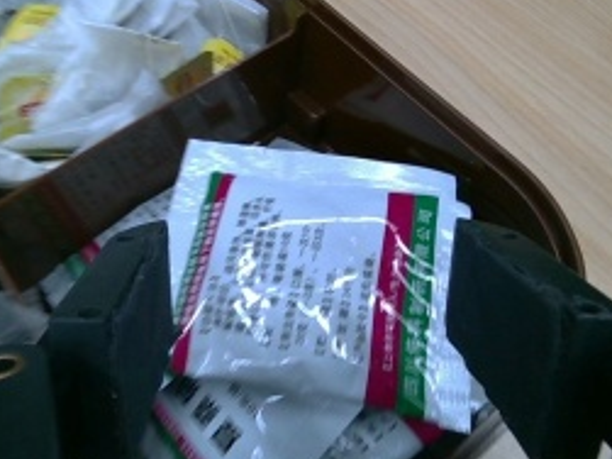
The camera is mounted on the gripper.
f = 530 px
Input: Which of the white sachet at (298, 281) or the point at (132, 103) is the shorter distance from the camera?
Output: the white sachet at (298, 281)
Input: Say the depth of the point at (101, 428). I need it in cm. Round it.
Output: 7 cm
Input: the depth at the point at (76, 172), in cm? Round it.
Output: 16 cm
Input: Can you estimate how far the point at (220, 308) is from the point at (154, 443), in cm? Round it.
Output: 4 cm
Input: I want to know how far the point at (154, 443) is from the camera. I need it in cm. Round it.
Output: 14 cm
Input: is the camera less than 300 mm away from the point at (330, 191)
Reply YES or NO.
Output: YES
